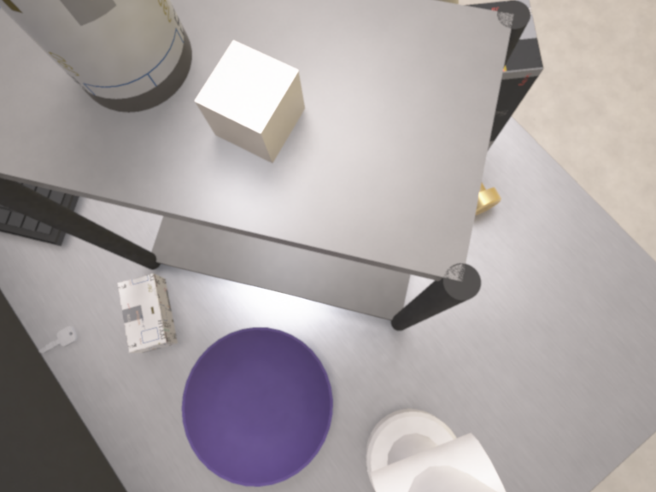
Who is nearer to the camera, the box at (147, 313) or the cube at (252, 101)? Pretty sure it's the cube.
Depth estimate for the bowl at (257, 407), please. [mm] Depth: 527 mm.
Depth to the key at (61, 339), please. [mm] It's 553 mm away.
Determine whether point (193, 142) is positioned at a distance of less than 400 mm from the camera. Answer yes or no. Yes
